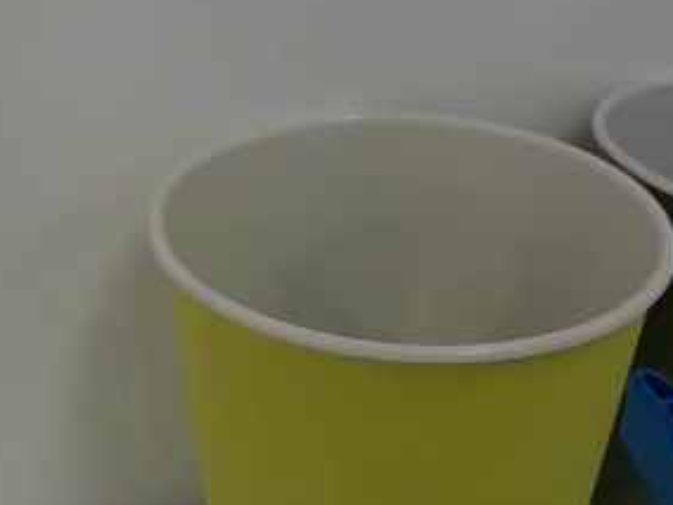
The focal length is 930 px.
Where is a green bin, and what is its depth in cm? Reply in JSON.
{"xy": [406, 423], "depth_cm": 30.2}
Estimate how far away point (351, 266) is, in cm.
48.6
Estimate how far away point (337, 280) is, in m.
0.486
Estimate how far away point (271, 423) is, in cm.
32.3
